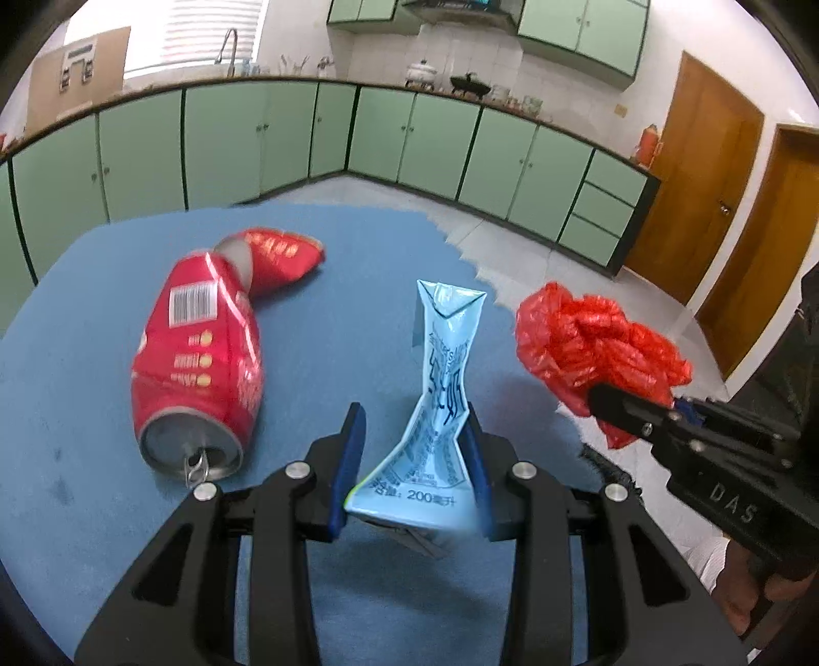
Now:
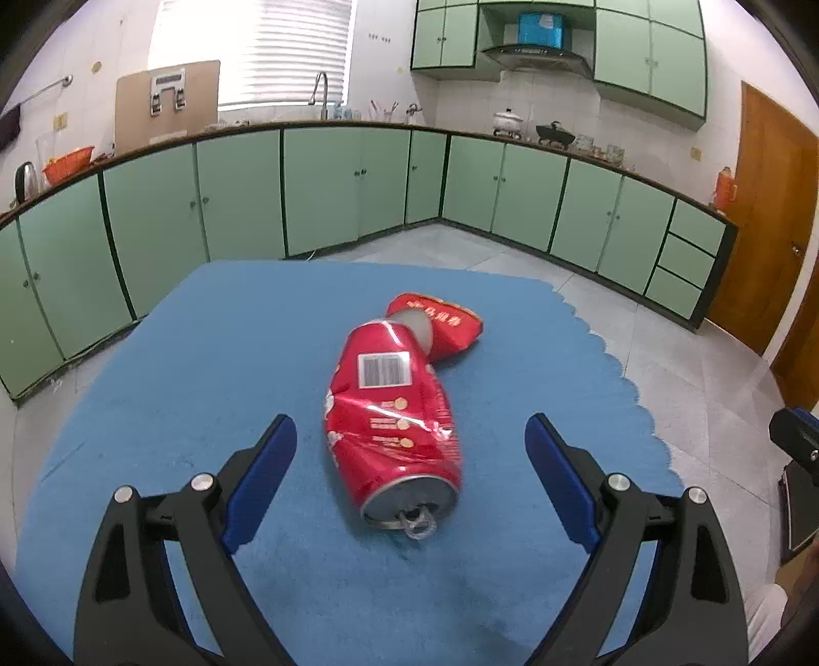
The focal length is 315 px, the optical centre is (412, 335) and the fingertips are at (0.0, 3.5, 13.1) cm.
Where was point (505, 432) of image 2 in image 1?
[323, 364]
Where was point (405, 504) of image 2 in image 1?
[189, 449]
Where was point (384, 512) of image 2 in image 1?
[175, 458]
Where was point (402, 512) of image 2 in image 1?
[185, 458]
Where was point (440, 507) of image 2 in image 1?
[230, 454]
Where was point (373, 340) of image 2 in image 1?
[188, 273]
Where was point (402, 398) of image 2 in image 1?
[207, 333]
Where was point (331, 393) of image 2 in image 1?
[145, 332]
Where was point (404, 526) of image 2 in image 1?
[185, 473]
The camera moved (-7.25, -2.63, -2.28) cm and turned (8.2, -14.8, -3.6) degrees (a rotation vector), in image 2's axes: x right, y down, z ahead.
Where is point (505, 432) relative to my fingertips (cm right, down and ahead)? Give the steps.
Same point in image 1: (323, 364)
Lens distortion: too large to triangulate
Depth ≈ 21.7 cm
Right of the camera ≈ 6.8 cm
Down from the camera ≈ 7.1 cm
From the fingertips = (right, down, depth) − fingertips = (6.8, 7.1, 21.7) − (0.0, 3.5, 13.1) = (6.8, 3.6, 8.6) cm
Between the fingers? no
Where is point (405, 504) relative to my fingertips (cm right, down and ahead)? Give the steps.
Same point in image 1: (189, 449)
Lens distortion: too large to triangulate
Depth ≈ 14.3 cm
Right of the camera ≈ -0.4 cm
Down from the camera ≈ 8.6 cm
From the fingertips = (right, down, depth) − fingertips = (-0.4, 8.6, 14.3) − (0.0, 3.5, 13.1) = (-0.4, 5.1, 1.2) cm
Between the fingers? no
